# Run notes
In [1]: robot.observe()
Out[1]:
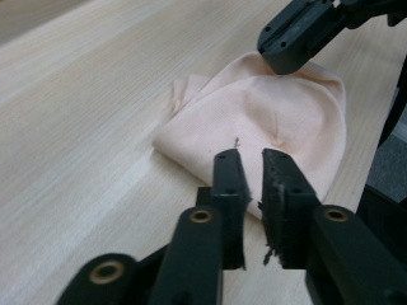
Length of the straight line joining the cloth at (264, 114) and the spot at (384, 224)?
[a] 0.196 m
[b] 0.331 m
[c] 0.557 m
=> a
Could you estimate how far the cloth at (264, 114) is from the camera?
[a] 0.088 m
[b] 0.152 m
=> b
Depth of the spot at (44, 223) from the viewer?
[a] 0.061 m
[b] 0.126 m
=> b
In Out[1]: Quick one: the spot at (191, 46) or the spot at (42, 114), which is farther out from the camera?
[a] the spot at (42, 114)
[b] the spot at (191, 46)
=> b
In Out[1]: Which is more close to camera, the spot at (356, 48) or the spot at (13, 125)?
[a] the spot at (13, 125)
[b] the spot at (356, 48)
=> a
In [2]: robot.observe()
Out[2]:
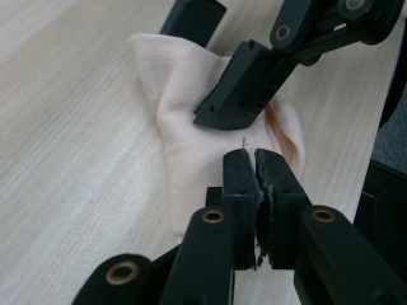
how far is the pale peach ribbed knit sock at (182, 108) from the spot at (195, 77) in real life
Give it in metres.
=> 0.020 m
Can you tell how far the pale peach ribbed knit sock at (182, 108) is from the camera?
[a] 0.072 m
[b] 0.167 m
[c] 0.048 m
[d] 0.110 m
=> d
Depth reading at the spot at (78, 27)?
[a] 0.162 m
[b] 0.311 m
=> a
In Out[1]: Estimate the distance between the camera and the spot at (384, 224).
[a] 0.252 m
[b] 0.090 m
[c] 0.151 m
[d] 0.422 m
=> a
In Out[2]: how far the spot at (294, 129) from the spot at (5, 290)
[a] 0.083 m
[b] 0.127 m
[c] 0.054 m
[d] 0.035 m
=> b
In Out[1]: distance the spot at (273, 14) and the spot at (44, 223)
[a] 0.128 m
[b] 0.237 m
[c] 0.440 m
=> b
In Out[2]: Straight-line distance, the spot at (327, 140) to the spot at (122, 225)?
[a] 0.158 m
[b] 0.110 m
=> b
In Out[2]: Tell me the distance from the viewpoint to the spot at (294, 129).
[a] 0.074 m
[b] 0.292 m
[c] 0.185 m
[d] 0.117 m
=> d
